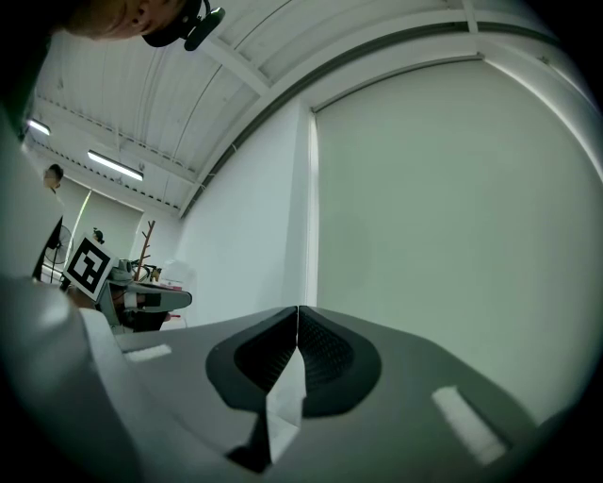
Question: Work out how far pixel (393,122) is from the camera's viewpoint.
Answer: The camera is 0.524 m from pixel (393,122).

Question: I'm wondering how far pixel (307,197) is from pixel (352,291).
Answer: Roughly 0.406 m.

Question: What is the direct line distance between pixel (421,324) and pixel (393,122)?
Answer: Roughly 0.868 m.

Question: What depth would a depth sensor at the camera report for pixel (421,324)?
Answer: It's roughly 0.270 m from the lens.

